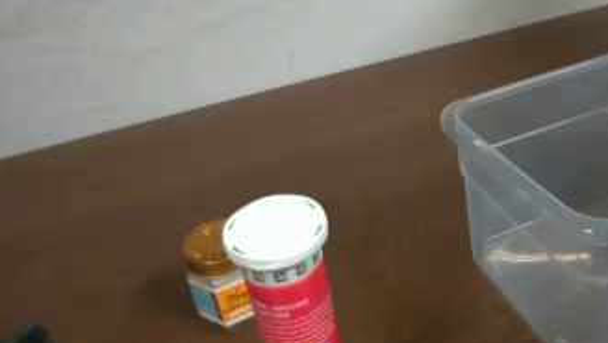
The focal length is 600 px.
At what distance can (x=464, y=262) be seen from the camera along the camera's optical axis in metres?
0.364

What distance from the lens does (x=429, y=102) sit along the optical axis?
0.551 meters

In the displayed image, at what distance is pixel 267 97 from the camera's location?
631 millimetres

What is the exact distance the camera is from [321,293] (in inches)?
7.43

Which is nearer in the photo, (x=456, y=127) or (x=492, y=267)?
(x=456, y=127)

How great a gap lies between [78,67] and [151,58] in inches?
2.63

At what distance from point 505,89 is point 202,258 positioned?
191 mm

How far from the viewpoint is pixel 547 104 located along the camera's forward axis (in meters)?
0.334

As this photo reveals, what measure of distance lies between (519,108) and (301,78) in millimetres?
347

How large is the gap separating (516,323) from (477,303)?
0.085 ft

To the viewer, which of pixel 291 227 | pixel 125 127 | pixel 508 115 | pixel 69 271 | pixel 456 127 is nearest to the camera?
pixel 291 227

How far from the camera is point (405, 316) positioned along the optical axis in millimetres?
338

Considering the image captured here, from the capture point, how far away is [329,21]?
62.5 centimetres

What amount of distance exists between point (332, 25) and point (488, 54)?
0.551ft

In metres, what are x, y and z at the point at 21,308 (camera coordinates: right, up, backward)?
(-0.183, -0.089, -0.413)

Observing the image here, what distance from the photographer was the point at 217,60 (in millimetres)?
617

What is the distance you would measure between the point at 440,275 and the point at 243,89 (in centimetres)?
34.8

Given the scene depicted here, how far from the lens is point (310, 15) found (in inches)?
24.34

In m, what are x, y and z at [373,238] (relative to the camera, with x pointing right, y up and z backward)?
(0.047, -0.044, -0.401)

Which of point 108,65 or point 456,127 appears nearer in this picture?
point 456,127

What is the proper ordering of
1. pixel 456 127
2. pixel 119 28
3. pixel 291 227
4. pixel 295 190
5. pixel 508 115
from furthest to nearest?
1. pixel 119 28
2. pixel 295 190
3. pixel 508 115
4. pixel 456 127
5. pixel 291 227

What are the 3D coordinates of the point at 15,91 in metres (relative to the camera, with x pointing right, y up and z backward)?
(-0.270, 0.076, -0.587)

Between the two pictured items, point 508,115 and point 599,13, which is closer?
point 508,115
